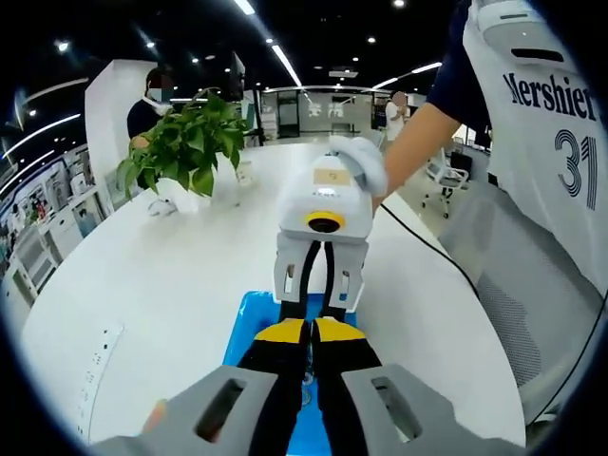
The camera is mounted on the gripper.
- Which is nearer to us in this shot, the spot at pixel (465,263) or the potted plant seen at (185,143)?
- The spot at pixel (465,263).
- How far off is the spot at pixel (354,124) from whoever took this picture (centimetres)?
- About 524.5 centimetres.
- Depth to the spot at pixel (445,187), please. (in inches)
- About 68.8 inches.
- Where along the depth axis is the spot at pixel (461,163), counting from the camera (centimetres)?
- About 291.7 centimetres.
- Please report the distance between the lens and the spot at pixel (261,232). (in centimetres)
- About 42.9 centimetres.
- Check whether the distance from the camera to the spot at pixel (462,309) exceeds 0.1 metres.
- Yes.
